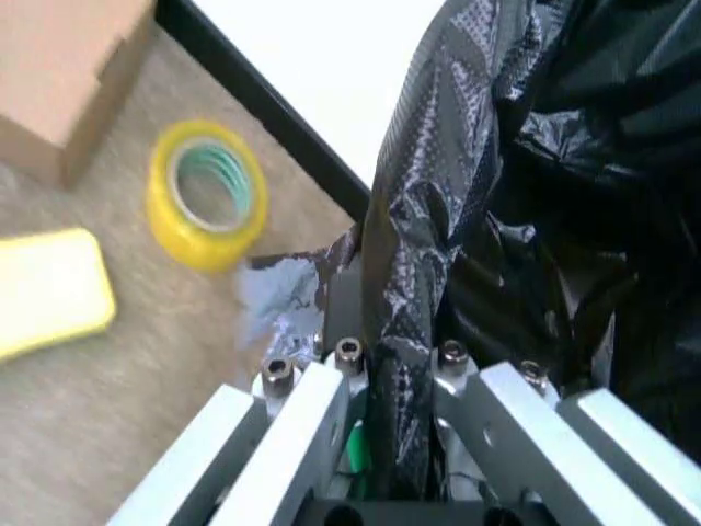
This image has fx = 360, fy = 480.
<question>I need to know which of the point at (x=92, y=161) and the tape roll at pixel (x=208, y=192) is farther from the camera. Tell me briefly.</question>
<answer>That's the tape roll at pixel (x=208, y=192).</answer>
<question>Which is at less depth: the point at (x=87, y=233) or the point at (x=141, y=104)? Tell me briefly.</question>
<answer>The point at (x=87, y=233) is closest.</answer>
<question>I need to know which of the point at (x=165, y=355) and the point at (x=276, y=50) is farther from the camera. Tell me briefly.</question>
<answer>The farther one is the point at (x=276, y=50).</answer>
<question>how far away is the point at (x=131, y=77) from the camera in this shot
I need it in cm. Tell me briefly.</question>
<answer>Roughly 38.1 cm.</answer>
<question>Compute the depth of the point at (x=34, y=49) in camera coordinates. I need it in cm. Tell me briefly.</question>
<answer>About 28.6 cm.</answer>
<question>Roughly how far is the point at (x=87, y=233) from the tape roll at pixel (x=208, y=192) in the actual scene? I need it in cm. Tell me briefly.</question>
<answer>It comes to 13.0 cm.</answer>
